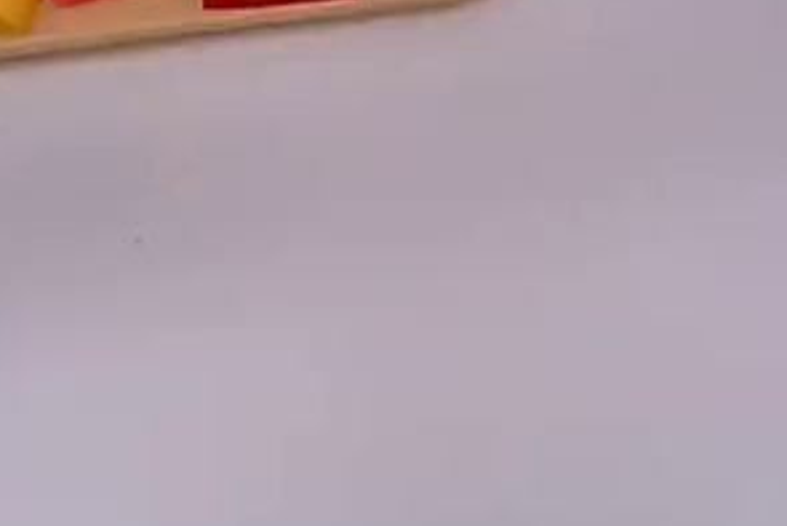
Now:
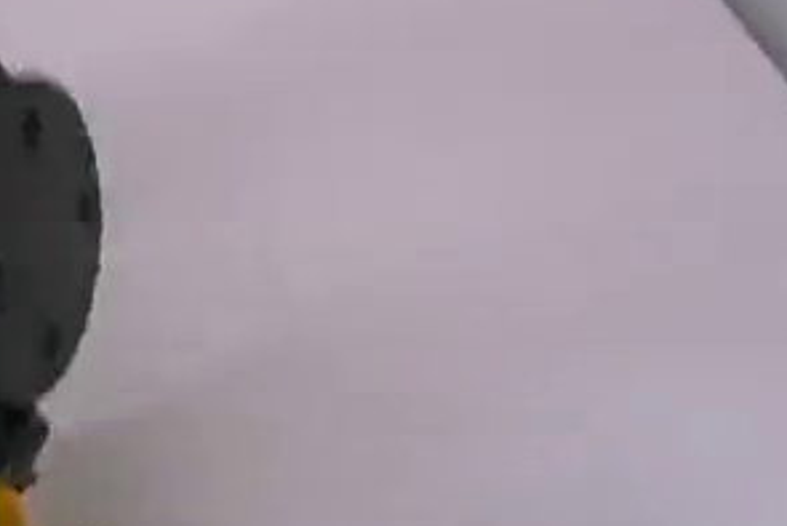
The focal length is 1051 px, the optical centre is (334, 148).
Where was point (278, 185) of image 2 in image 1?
[514, 465]
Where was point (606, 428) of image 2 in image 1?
out of view
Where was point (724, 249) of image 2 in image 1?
out of view
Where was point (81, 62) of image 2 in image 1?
[286, 237]
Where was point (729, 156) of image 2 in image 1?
out of view
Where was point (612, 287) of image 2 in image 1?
out of view
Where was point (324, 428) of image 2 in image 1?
out of view
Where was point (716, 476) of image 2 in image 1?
out of view
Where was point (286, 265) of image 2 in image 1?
out of view
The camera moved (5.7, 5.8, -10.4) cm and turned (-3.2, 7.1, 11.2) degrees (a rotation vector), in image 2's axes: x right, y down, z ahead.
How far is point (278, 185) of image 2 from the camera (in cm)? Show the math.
In image 1: (514, 465)
Lens distortion: small
Without the rotation = (514, 465) rotated by (3.2, -7.1, -11.2) degrees = (432, 371)
Shift in y = 371 − 185 = 186 px
Pixels from centre = 371 − 148 = 223 px
Depth = (focal length × move down − pixels from centre × move ahead) / shift = (1051 × 5.8 − 223 × (-10.4)) / 186 = (6095.8 − (-2319.2)) / 186 = 8415 / 186 = 45.2 cm
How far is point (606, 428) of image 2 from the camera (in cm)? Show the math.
In image 1: out of view, so can't triangulate
Depth ≈ 40.3 cm
